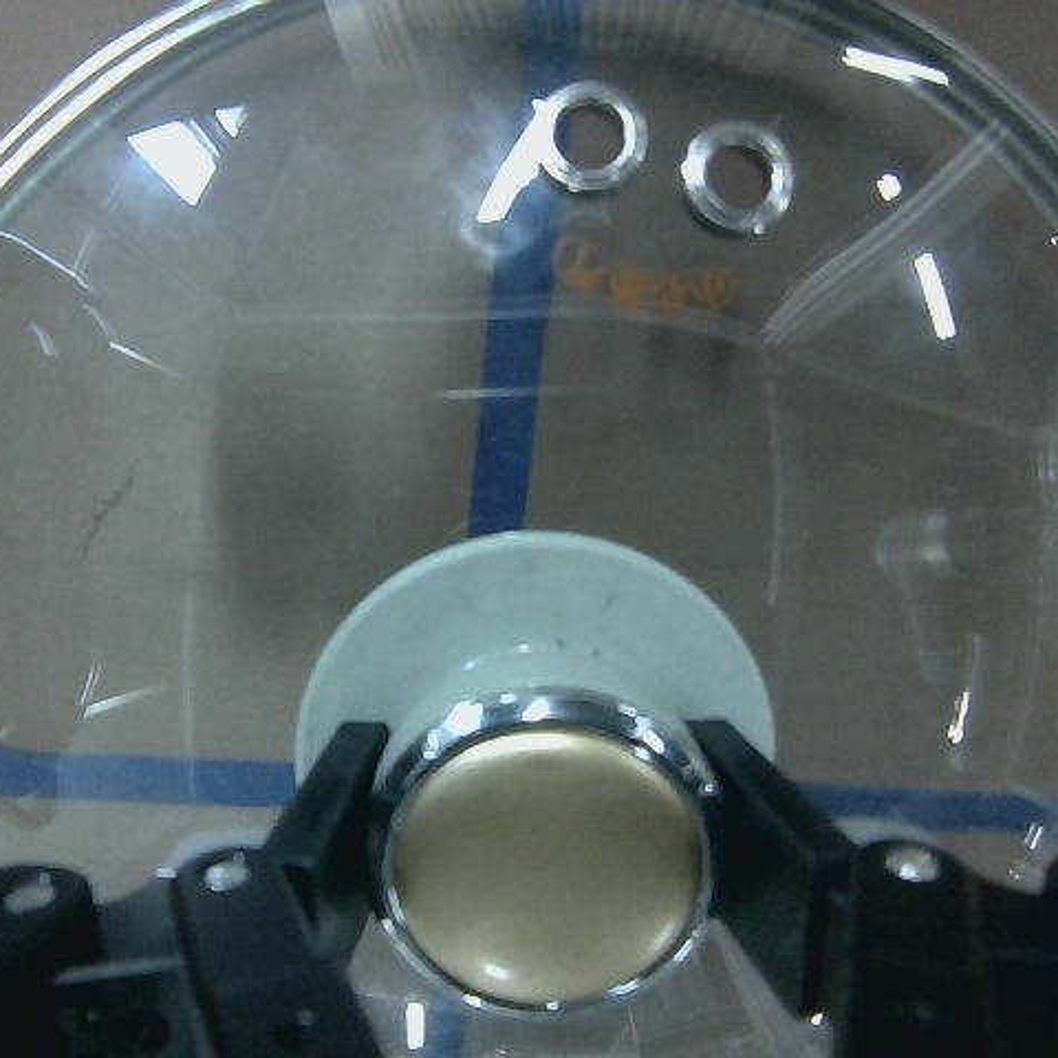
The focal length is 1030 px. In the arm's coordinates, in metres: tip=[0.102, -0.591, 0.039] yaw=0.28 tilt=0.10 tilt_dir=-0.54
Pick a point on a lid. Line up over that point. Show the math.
Lid: at (322, 296)
Going straight down, the gripper lands at: (535, 775)
Offset right in the picture ≈ -0.032 m
Offset up in the picture ≈ 0.071 m
Picture right, in the arm's axes = (cos(yaw), sin(yaw)) = (cos(0.28), sin(0.28)) = (0.961, 0.276)
Picture up, in the arm's axes = (-sin(yaw), cos(yaw)) = (-0.276, 0.961)
Move = offset right × picture right + offset up × picture up = -0.032 × (0.961, 0.276) + 0.071 × (-0.276, 0.961) = (-0.050, 0.059) m
Goal = tip + move = (0.102, -0.591) + (-0.050, 0.059) = (0.052, -0.532) m
Length of the move = √((-0.050)² + 0.059²) = 0.077 m
Lined up already (within 0.02 m)? 0.077 ≥ 0.02, so no
